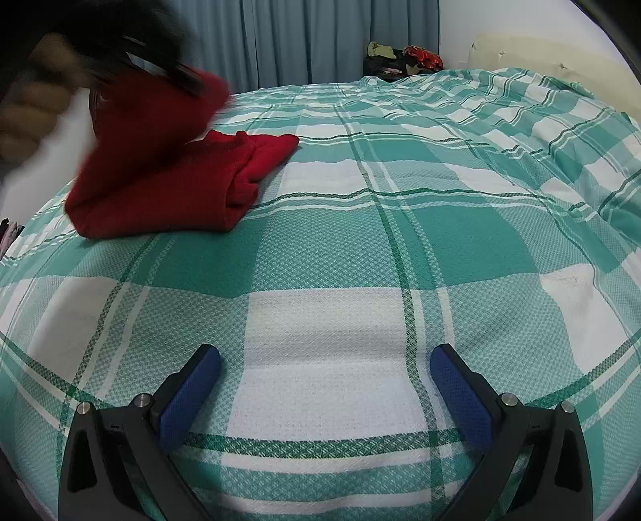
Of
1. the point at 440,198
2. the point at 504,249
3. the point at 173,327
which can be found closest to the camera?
the point at 173,327

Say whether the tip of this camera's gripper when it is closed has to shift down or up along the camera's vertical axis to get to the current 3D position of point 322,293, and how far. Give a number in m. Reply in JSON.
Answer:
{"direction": "up", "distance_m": 0.028}

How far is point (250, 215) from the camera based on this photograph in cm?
16.3

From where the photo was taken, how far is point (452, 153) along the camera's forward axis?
257 mm

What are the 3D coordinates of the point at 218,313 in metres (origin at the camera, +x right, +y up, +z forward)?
(-0.046, -0.017, 0.102)

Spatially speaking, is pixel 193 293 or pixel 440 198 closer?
pixel 193 293

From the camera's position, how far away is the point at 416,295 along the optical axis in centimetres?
10.4

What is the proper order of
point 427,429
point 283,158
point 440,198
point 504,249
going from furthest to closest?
point 283,158 → point 440,198 → point 504,249 → point 427,429

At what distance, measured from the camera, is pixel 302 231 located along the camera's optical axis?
14.5 cm

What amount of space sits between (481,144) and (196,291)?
0.410 metres

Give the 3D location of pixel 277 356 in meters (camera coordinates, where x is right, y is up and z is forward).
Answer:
(-0.017, -0.030, 0.087)

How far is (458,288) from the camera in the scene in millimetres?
106

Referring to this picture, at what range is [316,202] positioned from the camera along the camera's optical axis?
0.174m

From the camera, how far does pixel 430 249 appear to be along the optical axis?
0.416ft

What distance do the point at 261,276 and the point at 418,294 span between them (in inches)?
2.90

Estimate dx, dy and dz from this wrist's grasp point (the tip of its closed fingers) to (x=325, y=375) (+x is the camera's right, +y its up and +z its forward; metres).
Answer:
(0.000, 0.002, -0.048)

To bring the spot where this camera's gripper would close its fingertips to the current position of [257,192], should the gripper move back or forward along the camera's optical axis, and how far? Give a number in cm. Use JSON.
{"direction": "forward", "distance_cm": 6.2}

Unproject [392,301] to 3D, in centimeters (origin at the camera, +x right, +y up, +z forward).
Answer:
(2.9, -1.1, 10.3)

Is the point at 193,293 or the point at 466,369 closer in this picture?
the point at 466,369

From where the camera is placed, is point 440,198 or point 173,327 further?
point 440,198

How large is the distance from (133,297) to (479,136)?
0.509 meters

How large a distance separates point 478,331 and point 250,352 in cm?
9.4

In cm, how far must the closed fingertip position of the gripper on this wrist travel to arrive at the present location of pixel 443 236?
9.2

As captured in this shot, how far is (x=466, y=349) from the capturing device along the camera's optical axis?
0.085 m

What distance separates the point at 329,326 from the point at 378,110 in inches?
21.08

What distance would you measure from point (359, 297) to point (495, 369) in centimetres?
6.8

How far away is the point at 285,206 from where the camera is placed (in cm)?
17.2
